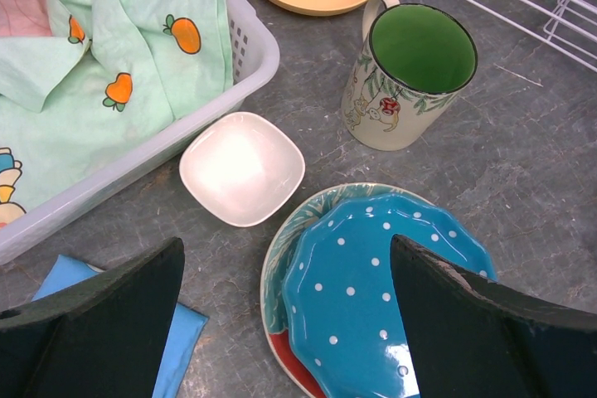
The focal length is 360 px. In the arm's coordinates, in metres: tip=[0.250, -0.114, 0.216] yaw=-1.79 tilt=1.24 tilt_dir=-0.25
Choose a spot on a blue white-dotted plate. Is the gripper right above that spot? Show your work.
Blue white-dotted plate: pixel (347, 327)
Spot straight below the gripper: (267, 291)
Offset right in the image ≈ 0.071 m
Offset up in the image ≈ -0.031 m
Image right, in the arm's axes = (cos(yaw), sin(yaw)) = (cos(-1.79), sin(-1.79)) = (-0.217, -0.976)
Image up, in the arm's axes = (-sin(yaw), cos(yaw)) = (0.976, -0.217)
Move = offset right × image right + offset up × image up = 0.071 × (-0.217, -0.976) + (-0.031) × (0.976, -0.217) = (-0.046, -0.063) m
Target = tip + move = (0.250, -0.114) + (-0.046, -0.063) = (0.204, -0.177) m
Length of the move = √((-0.046)² + (-0.063)²) = 0.078 m
Lined up (within 0.02 m)? 0.078 ≥ 0.02, so no
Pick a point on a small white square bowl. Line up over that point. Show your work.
Small white square bowl: pixel (241, 163)
Spot straight below the gripper: (267, 291)
Offset right in the image ≈ -0.028 m
Offset up in the image ≈ 0.125 m
Image right, in the arm's axes = (cos(yaw), sin(yaw)) = (cos(-1.79), sin(-1.79)) = (-0.217, -0.976)
Image up, in the arm's axes = (-sin(yaw), cos(yaw)) = (0.976, -0.217)
Move = offset right × image right + offset up × image up = -0.028 × (-0.217, -0.976) + 0.125 × (0.976, -0.217) = (0.128, 0.000) m
Target = tip + move = (0.250, -0.114) + (0.128, 0.000) = (0.378, -0.114) m
Length of the move = √(0.128² + 0.000²) = 0.128 m
Already lined up (within 0.02 m)? 0.128 ≥ 0.02, so no
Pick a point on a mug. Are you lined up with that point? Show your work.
Mug: pixel (414, 68)
Spot straight below the gripper: (267, 291)
Offset right in the image ≈ 0.153 m
Offset up in the image ≈ 0.232 m
Image right, in the arm's axes = (cos(yaw), sin(yaw)) = (cos(-1.79), sin(-1.79)) = (-0.217, -0.976)
Image up, in the arm's axes = (-sin(yaw), cos(yaw)) = (0.976, -0.217)
Move = offset right × image right + offset up × image up = 0.153 × (-0.217, -0.976) + 0.232 × (0.976, -0.217) = (0.193, -0.200) m
Target = tip + move = (0.250, -0.114) + (0.193, -0.200) = (0.443, -0.314) m
Length of the move = √(0.193² + (-0.200)²) = 0.278 m
Lined up (within 0.02 m)? 0.278 ≥ 0.02, so no
